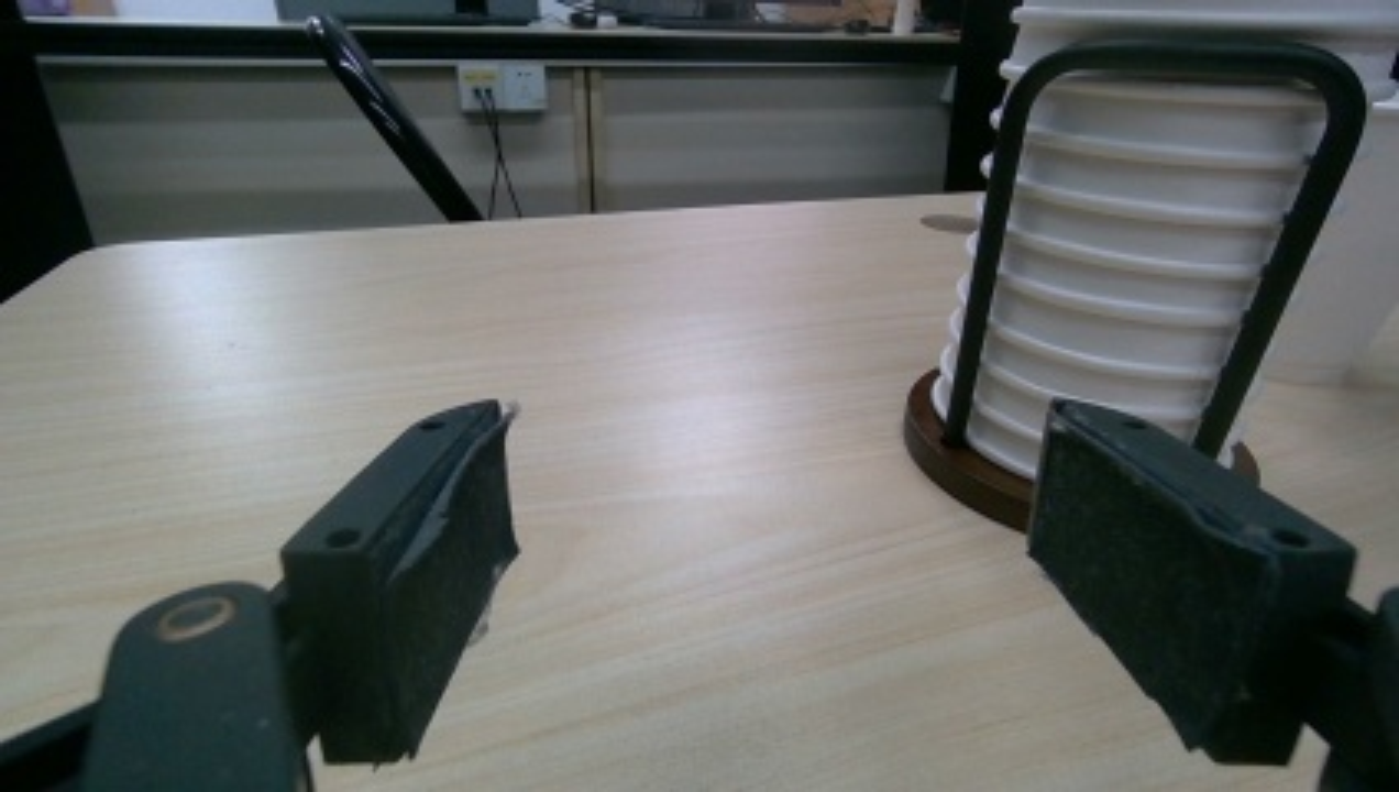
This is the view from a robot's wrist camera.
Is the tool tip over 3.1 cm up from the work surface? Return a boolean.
True
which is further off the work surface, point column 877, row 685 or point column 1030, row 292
point column 1030, row 292
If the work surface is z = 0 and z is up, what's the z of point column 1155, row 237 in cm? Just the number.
8.7
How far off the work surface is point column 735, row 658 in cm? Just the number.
0.0
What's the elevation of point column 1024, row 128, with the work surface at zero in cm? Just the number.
10.9
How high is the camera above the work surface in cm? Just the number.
13.3
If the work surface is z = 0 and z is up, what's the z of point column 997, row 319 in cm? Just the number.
5.7
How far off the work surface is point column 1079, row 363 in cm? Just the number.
5.3
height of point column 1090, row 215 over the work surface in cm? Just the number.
9.0
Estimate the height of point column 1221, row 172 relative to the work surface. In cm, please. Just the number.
10.3
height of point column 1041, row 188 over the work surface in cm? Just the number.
9.5
